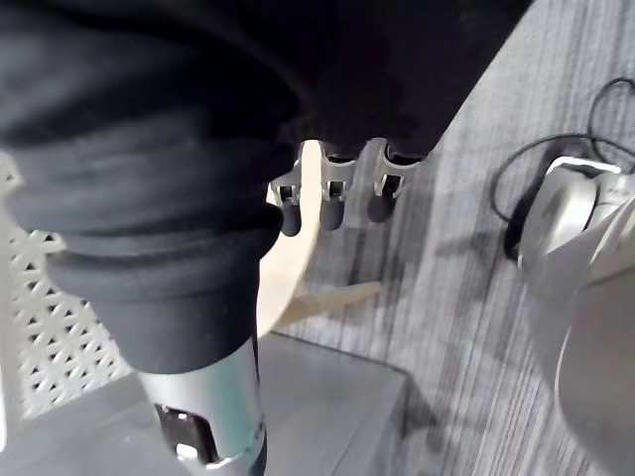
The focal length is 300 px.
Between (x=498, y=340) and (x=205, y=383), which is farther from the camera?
(x=498, y=340)

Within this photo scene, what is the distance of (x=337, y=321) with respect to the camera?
68.5 centimetres

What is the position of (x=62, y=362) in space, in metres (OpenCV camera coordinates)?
(-0.258, 0.118, 0.310)

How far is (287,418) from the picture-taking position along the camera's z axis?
460 mm

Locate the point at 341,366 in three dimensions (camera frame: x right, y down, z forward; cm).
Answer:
(6.7, 24.9, 63.6)

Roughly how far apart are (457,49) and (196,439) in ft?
0.338

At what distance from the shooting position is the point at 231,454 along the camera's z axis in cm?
7.6

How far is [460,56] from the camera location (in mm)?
63

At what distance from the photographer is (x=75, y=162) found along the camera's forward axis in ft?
0.141

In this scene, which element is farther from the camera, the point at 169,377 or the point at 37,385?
the point at 37,385

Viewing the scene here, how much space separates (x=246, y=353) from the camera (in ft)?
0.236

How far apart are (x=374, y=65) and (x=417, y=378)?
0.672m

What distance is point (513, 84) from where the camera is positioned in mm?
514

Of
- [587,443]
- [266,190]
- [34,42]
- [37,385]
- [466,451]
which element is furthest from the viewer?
[466,451]

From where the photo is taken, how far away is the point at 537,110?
0.503 metres

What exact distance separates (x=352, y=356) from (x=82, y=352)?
1.671ft

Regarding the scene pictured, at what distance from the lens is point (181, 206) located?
0.049 m

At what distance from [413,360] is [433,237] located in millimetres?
258

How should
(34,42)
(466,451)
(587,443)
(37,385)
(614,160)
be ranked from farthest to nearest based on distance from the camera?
1. (466,451)
2. (614,160)
3. (37,385)
4. (587,443)
5. (34,42)

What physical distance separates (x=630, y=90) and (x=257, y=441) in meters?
0.696

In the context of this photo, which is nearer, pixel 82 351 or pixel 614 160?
pixel 82 351

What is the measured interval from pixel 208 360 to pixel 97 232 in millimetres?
33

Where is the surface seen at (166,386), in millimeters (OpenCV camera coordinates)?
(-31, 30, 64)
